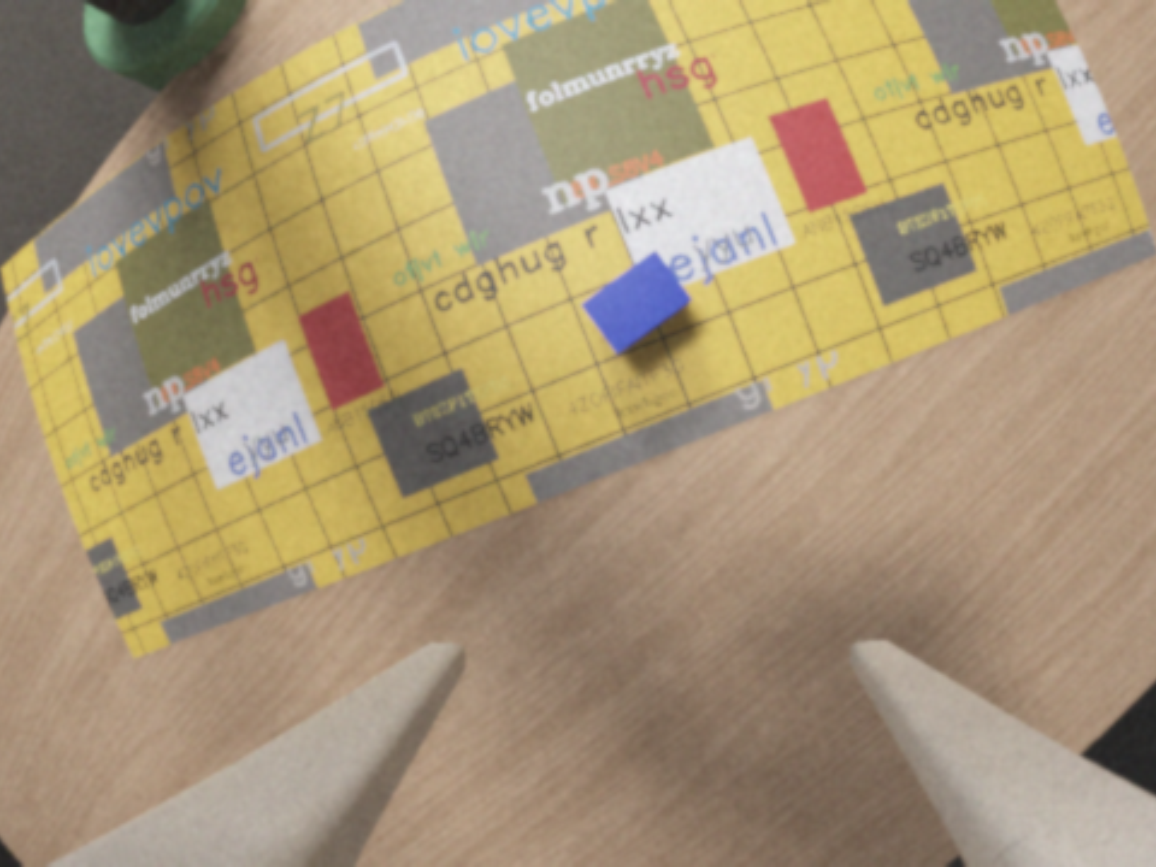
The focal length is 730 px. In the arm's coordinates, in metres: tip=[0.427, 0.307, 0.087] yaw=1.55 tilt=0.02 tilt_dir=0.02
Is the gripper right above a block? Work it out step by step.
Block: at (637, 302)
Going straight down, the gripper lands at: (657, 513)
Error right in the image ≈ -0.007 m
Error up in the image ≈ 0.075 m
Image right, in the arm's axes = (cos(yaw), sin(yaw)) = (cos(1.55), sin(1.55)) = (0.021, 1.000)
Image up, in the arm's axes = (-sin(yaw), cos(yaw)) = (-1.000, 0.021)
Move = error right * image right + error up * image up = -0.007 * (0.021, 1.000) + 0.075 * (-1.000, 0.021) = (-0.075, -0.005) m
Target = tip + move = (0.427, 0.307) + (-0.075, -0.005) = (0.352, 0.302) m
Length of the move = sqrt((-0.075)^2 + (-0.005)^2) = 0.075 m
Lined up (within 0.02 m)? 0.075 >= 0.02, so no
